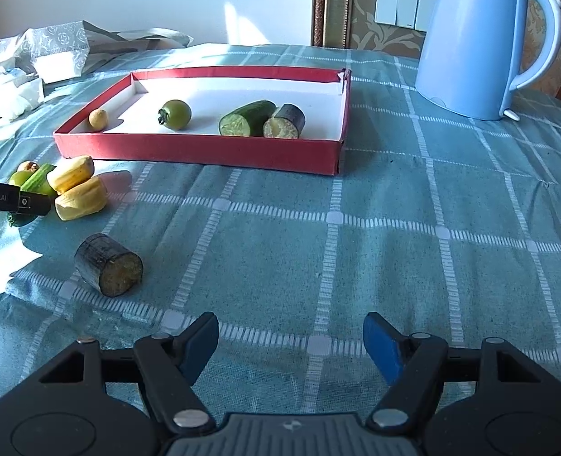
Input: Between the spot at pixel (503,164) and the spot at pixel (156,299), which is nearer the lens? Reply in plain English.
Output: Of the two, the spot at pixel (156,299) and the spot at pixel (503,164), the one nearest the camera is the spot at pixel (156,299).
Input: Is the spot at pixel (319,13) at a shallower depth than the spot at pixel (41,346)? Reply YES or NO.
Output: NO.
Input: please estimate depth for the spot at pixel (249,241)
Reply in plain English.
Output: Relative to the camera, the spot at pixel (249,241) sits at a depth of 240 mm.
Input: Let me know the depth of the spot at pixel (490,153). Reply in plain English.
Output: The distance between the lens and the spot at pixel (490,153) is 334 mm.
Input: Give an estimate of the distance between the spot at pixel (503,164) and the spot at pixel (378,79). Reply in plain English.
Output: The vector from the spot at pixel (503,164) to the spot at pixel (378,79) has a length of 238 mm.
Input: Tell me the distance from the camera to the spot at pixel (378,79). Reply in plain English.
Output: The z-distance from the camera to the spot at pixel (378,79) is 469 mm.
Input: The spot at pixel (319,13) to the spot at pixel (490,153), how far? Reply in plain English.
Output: The distance from the spot at pixel (319,13) to the spot at pixel (490,153) is 470 mm.
